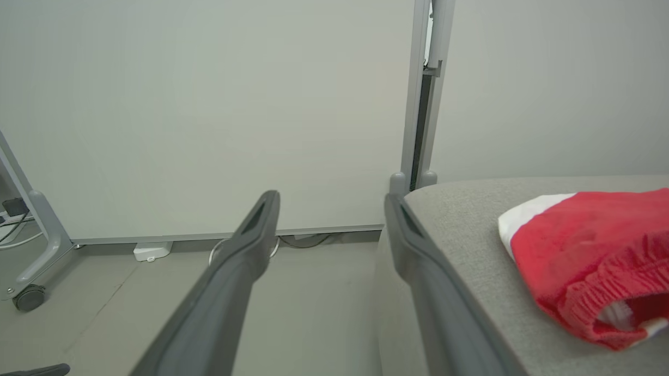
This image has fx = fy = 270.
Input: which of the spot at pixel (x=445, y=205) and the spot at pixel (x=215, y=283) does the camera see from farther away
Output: I think the spot at pixel (x=445, y=205).
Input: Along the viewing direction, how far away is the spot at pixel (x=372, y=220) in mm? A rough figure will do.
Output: I'd say 750 millimeters.
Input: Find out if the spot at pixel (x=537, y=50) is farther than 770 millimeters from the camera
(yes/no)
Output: no
